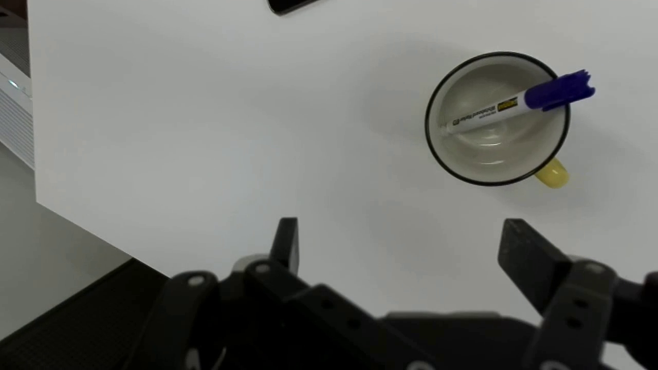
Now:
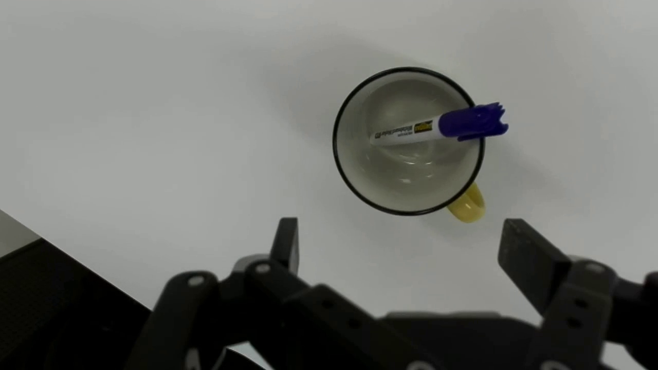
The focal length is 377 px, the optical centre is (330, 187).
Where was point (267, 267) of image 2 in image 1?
on the gripper
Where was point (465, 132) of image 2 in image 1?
[551, 102]
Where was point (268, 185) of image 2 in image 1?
[349, 183]
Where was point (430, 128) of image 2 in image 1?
[515, 104]
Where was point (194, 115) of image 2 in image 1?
[279, 126]
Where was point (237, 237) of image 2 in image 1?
[321, 234]
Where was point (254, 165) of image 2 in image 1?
[335, 165]
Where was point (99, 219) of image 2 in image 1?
[192, 231]
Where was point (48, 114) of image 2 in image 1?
[146, 141]
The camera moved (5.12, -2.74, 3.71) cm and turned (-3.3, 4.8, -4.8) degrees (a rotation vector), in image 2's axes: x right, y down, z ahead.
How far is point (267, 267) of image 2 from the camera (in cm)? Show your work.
Same point in image 1: it moves with the camera, so can't triangulate
Estimated depth: about 11.6 cm
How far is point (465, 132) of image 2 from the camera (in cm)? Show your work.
Same point in image 1: (551, 102)
Lens distortion: small
Corrected for the turn = (551, 102) rotated by (3.3, -4.8, 4.8) degrees = (520, 100)
Shift in x = 520 - 465 = 55 px
Pixels from centre = 520 - 330 = 190 px
Depth = (focal length * move right - pixels from centre * move ahead) / shift = (377 * 5.12 - 190 * 3.71) / 55 = (1930.24 - 704.9) / 55 = 1225.34 / 55 = 22.3 cm
